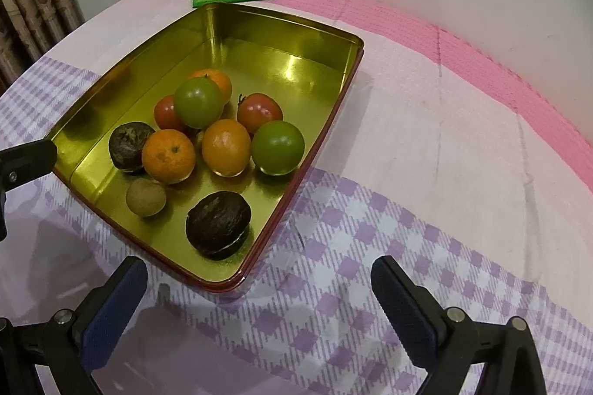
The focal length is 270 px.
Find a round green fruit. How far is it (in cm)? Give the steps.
Position in the image: (279, 142)
Edge pixels: (278, 120), (278, 175)
Size in pixels = 175 - 120 = 55 px
Real size ~ 3.6 cm
Distance from the camera = focal length * real size / size in pixels = 270 * 3.6 / 55 = 17.7 cm
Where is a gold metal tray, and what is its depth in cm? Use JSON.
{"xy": [303, 62], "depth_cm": 25.3}
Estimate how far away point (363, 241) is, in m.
0.16
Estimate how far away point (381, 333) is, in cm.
13.2
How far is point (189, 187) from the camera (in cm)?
18.3
